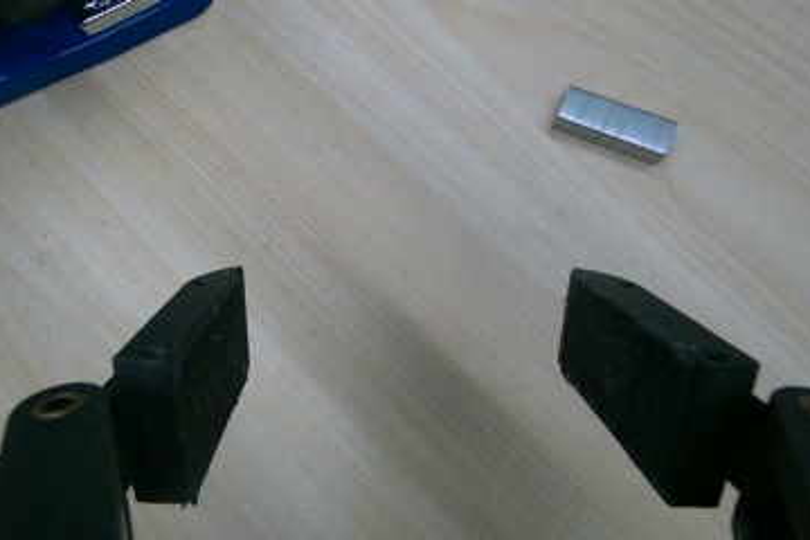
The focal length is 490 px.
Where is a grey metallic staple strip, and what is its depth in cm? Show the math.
Pixel: (606, 122)
Opposite edges: (560, 107), (669, 145)
Apparent size = √((669 − 560)² + (145 − 107)²) = 115 px
Actual size ≈ 3.6 cm
Depth = focal length × actual size / apparent size = 490 × 3.6 / 115 = 15.3 cm
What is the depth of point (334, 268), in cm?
16.1
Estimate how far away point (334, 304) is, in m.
0.159
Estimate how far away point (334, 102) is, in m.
0.173
